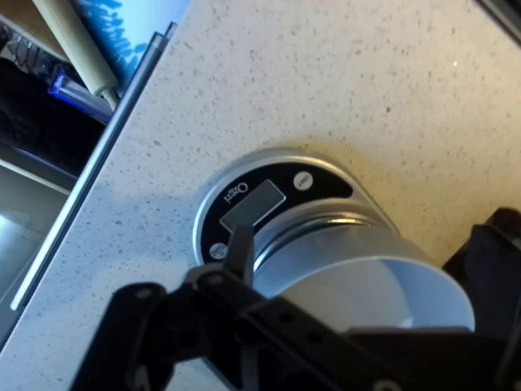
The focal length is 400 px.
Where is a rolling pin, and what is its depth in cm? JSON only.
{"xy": [87, 55], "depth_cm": 79.3}
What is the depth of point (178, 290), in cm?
11.9
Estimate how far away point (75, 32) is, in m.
0.790
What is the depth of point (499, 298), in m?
0.137
